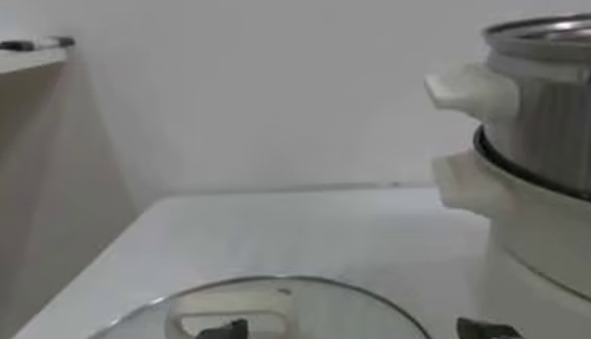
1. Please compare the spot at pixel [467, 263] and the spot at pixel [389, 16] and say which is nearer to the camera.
The spot at pixel [467, 263].
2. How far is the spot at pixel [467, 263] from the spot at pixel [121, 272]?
34.6 cm.
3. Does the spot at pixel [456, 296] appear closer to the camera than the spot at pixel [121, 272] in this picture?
Yes.
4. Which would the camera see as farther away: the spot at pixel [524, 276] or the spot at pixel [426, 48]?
The spot at pixel [426, 48].
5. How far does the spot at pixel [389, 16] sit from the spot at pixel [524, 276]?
41.3 cm.
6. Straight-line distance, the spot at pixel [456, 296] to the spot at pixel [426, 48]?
32.8 cm.
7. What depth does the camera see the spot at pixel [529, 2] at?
60.6 cm.
